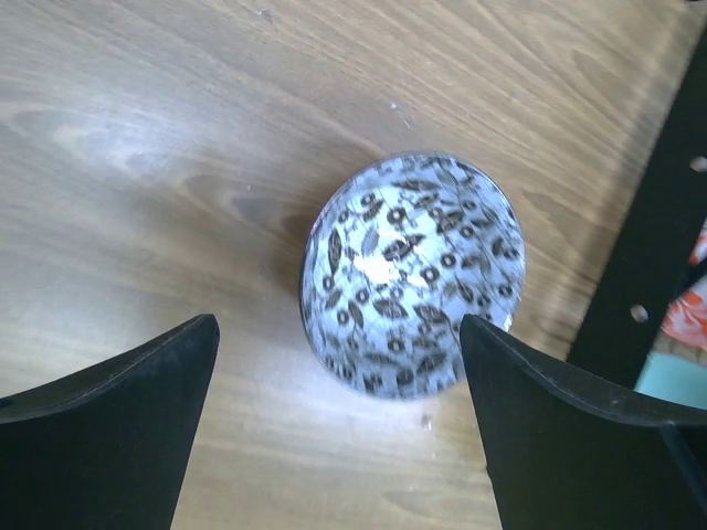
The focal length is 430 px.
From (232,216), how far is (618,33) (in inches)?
10.96

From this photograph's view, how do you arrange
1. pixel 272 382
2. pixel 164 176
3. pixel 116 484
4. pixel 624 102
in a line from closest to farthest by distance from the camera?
pixel 116 484
pixel 164 176
pixel 272 382
pixel 624 102

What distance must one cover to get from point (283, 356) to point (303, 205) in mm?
85

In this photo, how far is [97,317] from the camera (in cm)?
20.7

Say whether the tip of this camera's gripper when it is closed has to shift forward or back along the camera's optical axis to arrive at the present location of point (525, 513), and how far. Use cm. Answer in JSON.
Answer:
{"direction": "back", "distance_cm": 5.4}

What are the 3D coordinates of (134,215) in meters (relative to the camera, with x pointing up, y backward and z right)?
(0.026, -0.205, -0.106)

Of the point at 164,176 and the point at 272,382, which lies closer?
the point at 164,176

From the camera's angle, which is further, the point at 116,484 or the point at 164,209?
the point at 164,209

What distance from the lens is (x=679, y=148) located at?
26.5 cm

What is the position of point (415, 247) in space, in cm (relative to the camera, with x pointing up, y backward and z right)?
(1.3, -24.7, 3.4)

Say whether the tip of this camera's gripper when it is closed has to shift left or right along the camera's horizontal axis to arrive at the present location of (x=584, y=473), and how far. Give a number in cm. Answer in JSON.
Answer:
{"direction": "right", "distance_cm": 4.3}

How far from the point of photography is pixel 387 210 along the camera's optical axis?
23.3 cm

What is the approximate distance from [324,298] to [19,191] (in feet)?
0.474

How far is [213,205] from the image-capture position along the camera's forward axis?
21.6 centimetres

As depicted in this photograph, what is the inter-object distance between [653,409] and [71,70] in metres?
0.234

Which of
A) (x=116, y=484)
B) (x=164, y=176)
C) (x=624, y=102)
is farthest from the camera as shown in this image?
(x=624, y=102)

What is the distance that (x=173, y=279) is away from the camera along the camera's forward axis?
0.216 meters

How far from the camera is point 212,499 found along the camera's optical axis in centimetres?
24.5

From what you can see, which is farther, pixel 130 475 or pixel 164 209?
pixel 164 209

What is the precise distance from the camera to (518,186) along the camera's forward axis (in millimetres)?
279

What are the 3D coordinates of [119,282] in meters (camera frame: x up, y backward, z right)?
(-0.006, -0.208, -0.114)

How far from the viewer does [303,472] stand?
0.861ft

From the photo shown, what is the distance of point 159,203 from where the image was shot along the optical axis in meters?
0.207

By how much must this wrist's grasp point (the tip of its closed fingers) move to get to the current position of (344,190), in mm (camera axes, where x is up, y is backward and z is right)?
(52, -30, 1)

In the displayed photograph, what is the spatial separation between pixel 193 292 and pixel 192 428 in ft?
0.346

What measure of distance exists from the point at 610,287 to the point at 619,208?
0.074 meters

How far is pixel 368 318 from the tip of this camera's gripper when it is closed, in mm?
94
